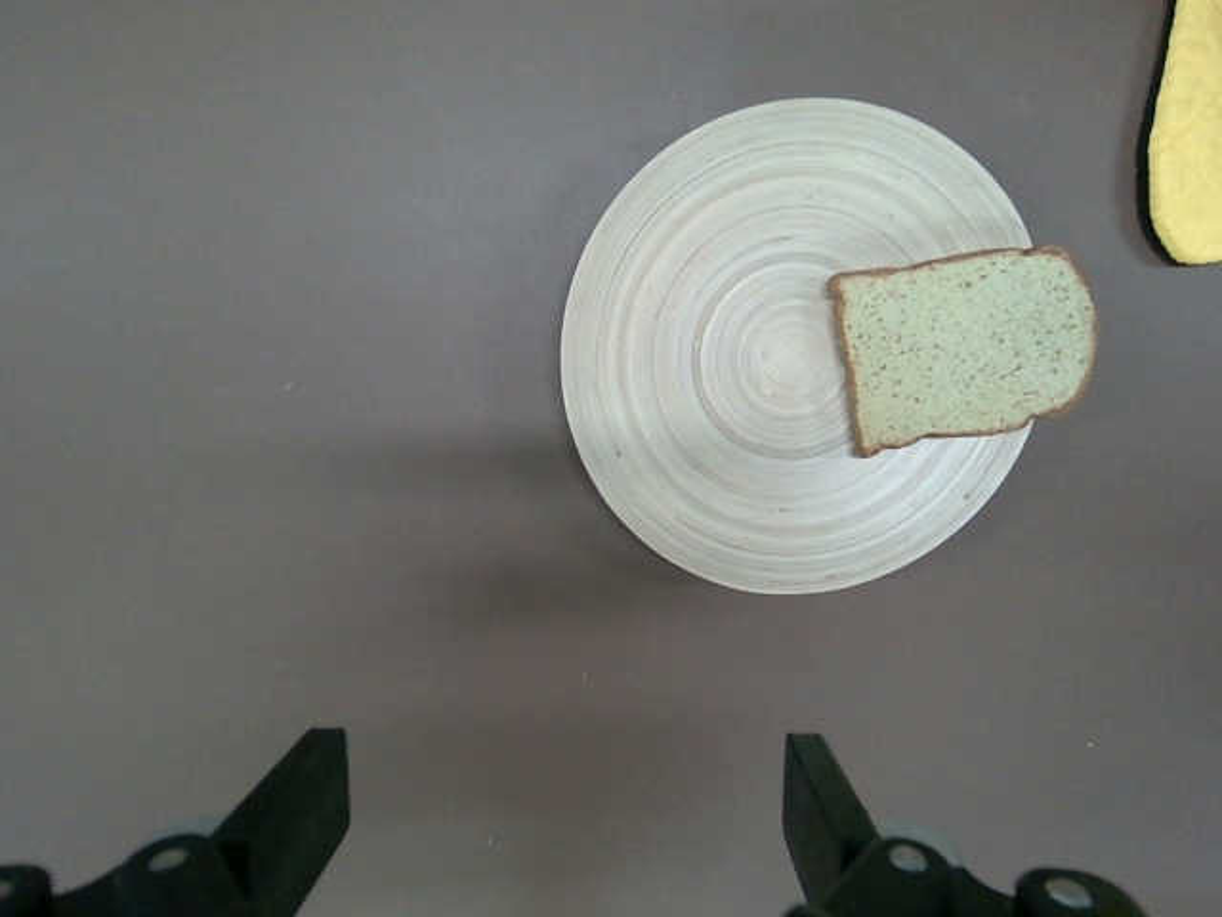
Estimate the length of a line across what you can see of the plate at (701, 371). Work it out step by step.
Physical size ≈ 29.9 cm
Opposite edges: (795, 100), (795, 593)
Apparent size = 593 - 100 = 493 px
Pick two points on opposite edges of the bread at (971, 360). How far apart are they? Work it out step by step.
Physical size ≈ 10.8 cm
Opposite edges: (954, 256), (984, 433)
Apparent size = √((984 - 954)² + (433 - 256)²) = 180 px
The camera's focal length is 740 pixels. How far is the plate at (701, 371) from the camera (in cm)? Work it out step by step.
Distance from the camera = focal length × physical size / apparent size = 740 × 29.9 / 493 = 44.9 cm
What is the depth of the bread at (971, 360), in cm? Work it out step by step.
Distance from the camera = focal length × physical size / apparent size = 740 × 10.8 / 180 = 44.4 cm
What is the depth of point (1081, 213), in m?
0.48
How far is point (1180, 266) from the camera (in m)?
0.49
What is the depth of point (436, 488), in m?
0.49
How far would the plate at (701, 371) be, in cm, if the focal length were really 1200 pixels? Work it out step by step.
Distance from the camera = focal length × physical size / apparent size = 1200 × 29.9 / 493 = 72.8 cm
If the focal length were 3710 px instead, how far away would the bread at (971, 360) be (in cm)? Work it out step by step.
Distance from the camera = focal length × physical size / apparent size = 3710 × 10.8 / 180 = 222.6 cm
